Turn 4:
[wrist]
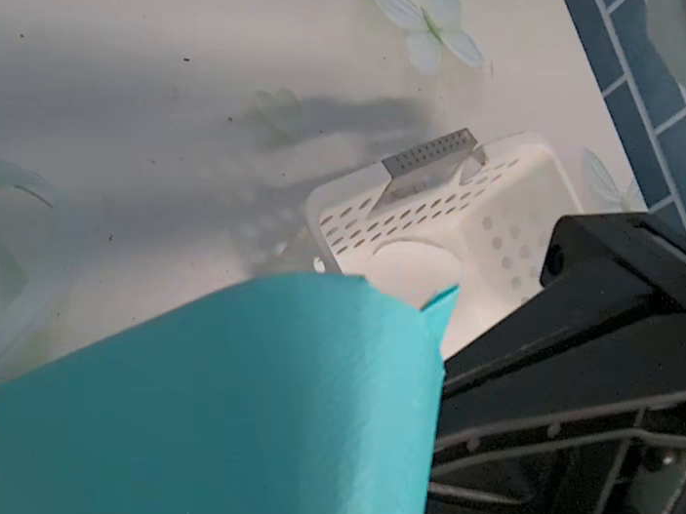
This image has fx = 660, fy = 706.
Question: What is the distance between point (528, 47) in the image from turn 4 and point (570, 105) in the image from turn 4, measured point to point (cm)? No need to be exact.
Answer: About 6 cm, straight-line.

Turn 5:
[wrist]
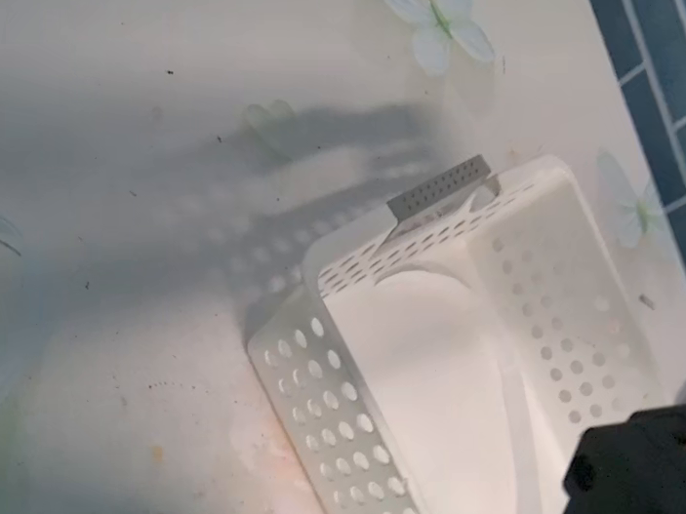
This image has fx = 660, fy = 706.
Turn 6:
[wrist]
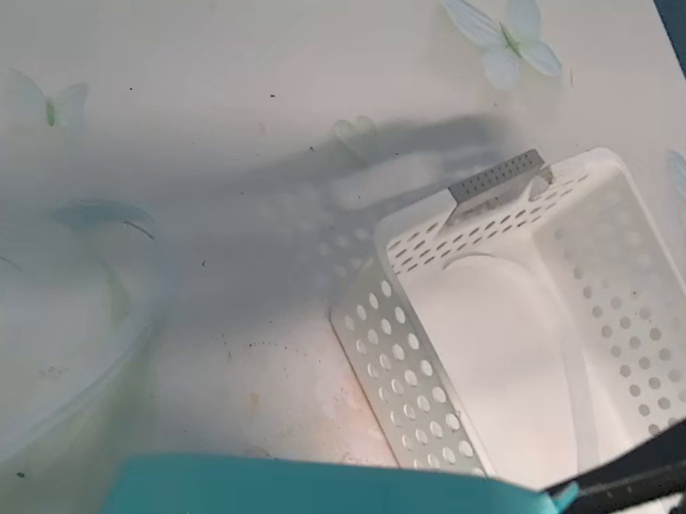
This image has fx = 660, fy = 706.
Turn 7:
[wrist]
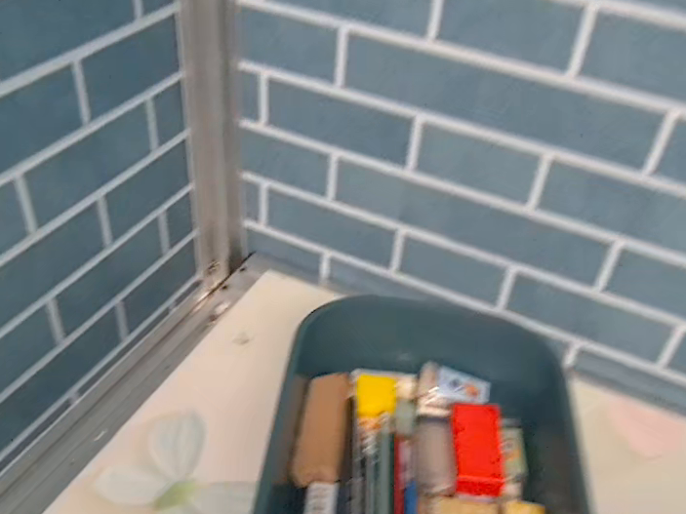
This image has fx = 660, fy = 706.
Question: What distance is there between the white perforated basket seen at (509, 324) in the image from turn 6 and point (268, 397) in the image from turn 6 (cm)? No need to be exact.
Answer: approx 19 cm

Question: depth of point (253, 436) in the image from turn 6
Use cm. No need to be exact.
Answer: I'd say 36 cm.

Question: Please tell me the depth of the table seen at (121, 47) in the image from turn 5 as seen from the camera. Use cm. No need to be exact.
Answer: Roughly 37 cm.

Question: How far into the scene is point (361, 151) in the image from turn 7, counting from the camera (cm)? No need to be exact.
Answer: Maybe 52 cm.

